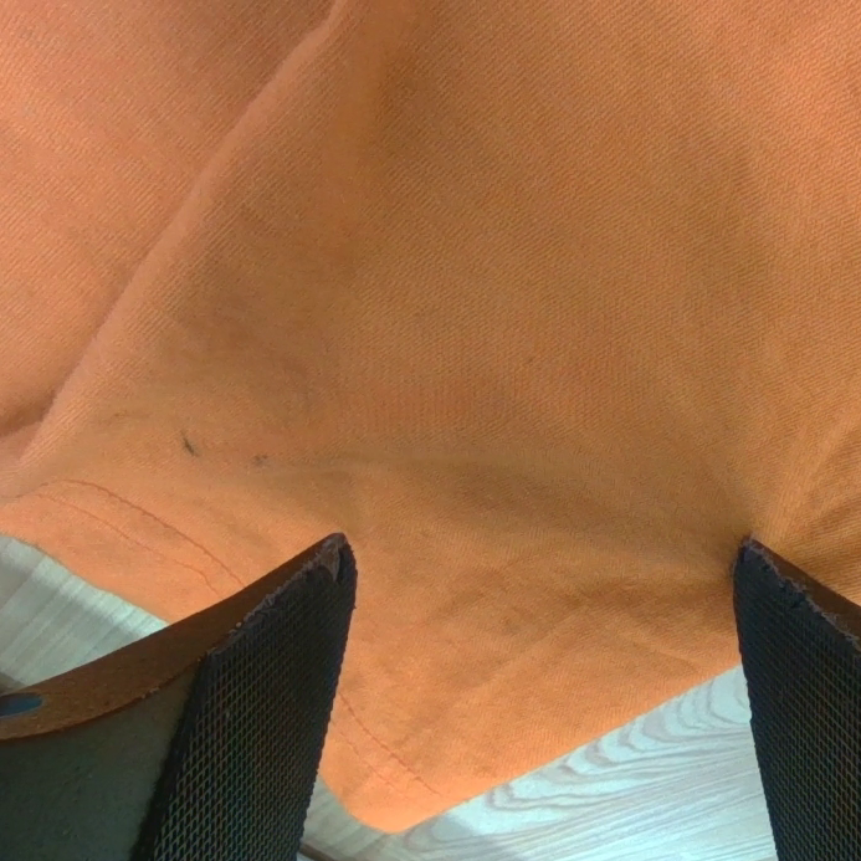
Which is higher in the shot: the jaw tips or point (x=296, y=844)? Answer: The jaw tips
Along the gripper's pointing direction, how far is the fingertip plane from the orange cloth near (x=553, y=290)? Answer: Roughly 1.7 centimetres
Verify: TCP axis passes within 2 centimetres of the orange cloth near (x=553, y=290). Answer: No
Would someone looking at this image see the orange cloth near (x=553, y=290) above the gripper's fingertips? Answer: Yes
